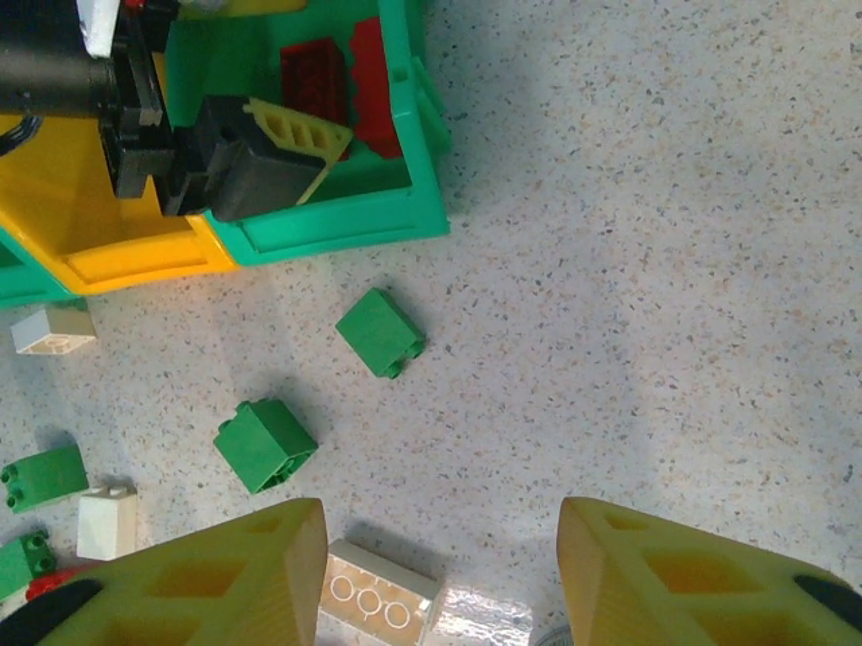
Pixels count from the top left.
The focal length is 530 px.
A guess about which side of the green brick @ [49, 477] the green lego @ [375, 329] is on turned out correct. Which side was guessed, left or right?
Right.

To decrease the gap between the green lego @ [375, 329] and the green brick @ [49, 477] by moving only the green lego @ [375, 329], do I sweep it right or left in the image?
Left.

